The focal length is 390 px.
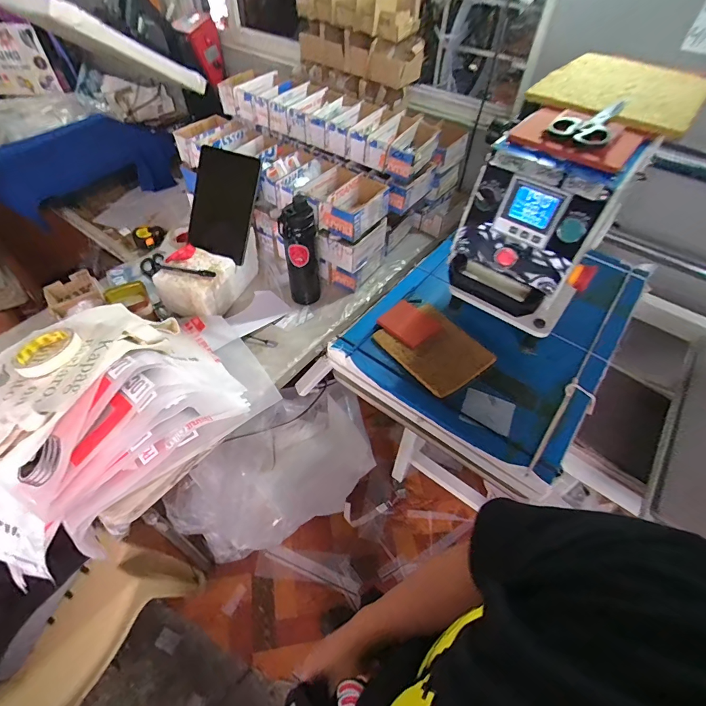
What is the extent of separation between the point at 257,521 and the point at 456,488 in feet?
2.065

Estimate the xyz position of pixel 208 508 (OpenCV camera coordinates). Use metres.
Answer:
(-0.446, 0.480, 1.196)

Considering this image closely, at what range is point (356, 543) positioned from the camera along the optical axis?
4.373 feet

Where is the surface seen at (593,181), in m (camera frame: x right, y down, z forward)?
(0.277, -0.196, 0.445)

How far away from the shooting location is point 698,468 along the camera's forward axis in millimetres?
788

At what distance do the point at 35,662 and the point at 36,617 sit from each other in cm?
8.4

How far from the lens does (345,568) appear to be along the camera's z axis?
1284 millimetres

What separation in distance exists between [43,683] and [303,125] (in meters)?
1.393

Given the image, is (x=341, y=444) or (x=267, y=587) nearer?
(x=341, y=444)

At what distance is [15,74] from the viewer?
5.637ft

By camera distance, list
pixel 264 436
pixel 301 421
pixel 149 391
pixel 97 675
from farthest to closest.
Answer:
1. pixel 301 421
2. pixel 264 436
3. pixel 97 675
4. pixel 149 391

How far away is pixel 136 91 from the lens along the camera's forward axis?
1723 millimetres

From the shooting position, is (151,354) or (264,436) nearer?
(151,354)

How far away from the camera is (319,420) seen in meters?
1.316

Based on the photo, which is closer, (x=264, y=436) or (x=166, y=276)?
(x=166, y=276)

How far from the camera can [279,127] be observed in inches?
41.53

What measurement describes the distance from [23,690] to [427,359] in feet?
3.453

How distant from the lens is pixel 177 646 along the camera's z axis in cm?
114.7

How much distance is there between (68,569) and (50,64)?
2113 millimetres

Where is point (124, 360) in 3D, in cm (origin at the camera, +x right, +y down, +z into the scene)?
(-36.3, 1.1, 61.7)

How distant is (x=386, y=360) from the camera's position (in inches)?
26.68

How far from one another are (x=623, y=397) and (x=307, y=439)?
903 mm

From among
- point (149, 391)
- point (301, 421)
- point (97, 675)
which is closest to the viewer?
point (149, 391)
